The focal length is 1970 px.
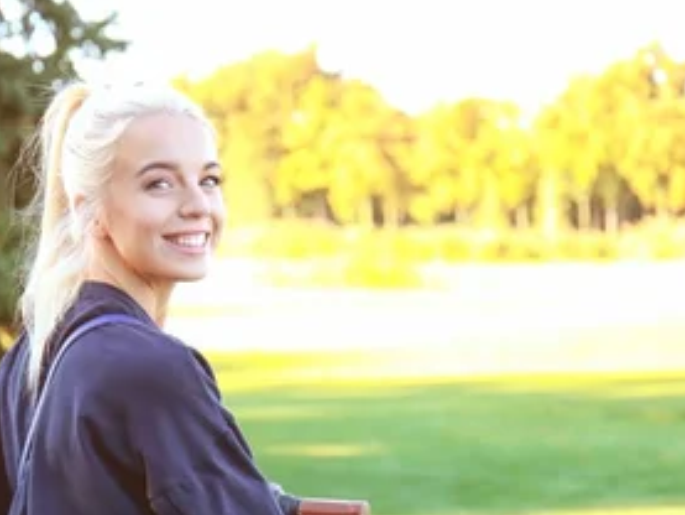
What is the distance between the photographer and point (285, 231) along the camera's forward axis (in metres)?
57.7

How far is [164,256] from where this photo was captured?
2.40m

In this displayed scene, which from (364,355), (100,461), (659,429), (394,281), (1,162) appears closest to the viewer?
(100,461)

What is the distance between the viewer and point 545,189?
57.8 meters

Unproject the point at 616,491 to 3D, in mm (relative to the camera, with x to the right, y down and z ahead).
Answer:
(1945, 1655, 13872)

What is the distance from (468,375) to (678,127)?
30348 mm

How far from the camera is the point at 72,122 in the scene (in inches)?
97.2

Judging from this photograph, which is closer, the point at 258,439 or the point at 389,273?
the point at 258,439

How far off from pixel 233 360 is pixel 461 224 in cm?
3353

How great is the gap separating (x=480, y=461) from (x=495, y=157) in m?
44.1

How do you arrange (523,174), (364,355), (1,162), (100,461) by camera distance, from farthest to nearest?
(523,174)
(364,355)
(1,162)
(100,461)

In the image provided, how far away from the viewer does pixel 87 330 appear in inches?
90.3

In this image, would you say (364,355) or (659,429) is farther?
(364,355)

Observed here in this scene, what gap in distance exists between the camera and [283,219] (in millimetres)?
66909

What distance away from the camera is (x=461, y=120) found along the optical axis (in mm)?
61486

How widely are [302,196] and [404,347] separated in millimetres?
36470

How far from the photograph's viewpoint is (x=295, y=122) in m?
66.5

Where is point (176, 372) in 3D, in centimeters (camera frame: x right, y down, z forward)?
(-19, 13, 225)

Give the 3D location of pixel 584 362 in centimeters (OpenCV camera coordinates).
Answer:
(337, 146, 2726)

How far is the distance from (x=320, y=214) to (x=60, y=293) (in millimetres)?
64748

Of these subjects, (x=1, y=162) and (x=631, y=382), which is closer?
(x=1, y=162)

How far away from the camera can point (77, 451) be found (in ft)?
7.50

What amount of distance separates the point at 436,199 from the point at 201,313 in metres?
23.6
